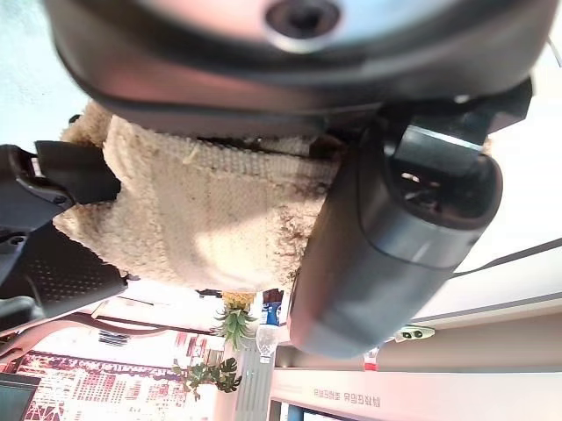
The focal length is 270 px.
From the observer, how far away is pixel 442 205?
6.2 centimetres

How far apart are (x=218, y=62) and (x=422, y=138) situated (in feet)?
0.14

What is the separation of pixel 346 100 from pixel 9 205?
141 mm

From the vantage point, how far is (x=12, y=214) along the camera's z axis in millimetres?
112

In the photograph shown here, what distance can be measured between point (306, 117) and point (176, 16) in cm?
3.0

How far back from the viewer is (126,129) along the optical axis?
0.261ft

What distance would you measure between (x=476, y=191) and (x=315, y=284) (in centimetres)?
5.2

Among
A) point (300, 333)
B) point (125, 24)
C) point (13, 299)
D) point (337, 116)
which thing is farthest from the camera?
point (13, 299)

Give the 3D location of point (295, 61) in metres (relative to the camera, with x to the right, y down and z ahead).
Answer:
(0.000, -0.028, 0.048)

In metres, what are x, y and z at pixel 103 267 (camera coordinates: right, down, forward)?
(-0.132, 0.033, 0.183)

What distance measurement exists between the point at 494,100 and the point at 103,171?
14.5cm

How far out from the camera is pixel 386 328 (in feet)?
0.28

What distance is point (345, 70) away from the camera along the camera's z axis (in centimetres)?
4.9

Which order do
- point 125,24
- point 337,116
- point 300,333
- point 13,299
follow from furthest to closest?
point 13,299 → point 300,333 → point 337,116 → point 125,24

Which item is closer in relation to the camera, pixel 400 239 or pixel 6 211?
pixel 400 239

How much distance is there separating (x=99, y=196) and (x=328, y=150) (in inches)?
4.42

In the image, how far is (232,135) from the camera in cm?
7.1

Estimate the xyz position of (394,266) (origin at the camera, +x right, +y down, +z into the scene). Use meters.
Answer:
(0.025, 0.011, 0.066)

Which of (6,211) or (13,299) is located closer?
(6,211)

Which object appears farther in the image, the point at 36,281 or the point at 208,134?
the point at 36,281

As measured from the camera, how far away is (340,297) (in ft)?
0.27

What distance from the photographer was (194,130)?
0.07 meters

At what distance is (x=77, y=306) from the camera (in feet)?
0.58
